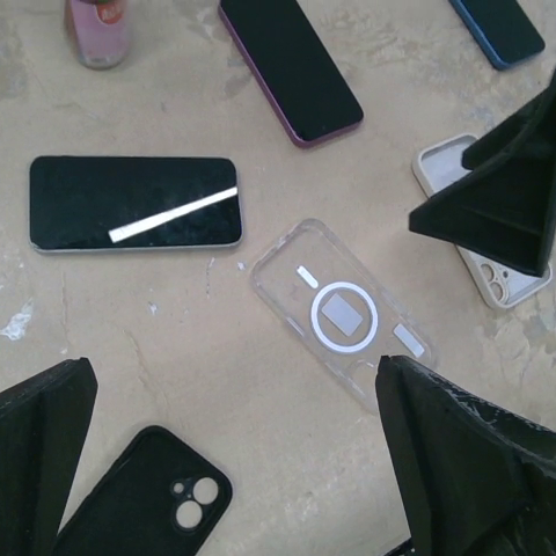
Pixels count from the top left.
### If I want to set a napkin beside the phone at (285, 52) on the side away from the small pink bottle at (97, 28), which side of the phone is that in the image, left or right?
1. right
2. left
1.

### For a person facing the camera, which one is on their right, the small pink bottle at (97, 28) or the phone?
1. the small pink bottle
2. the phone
1.

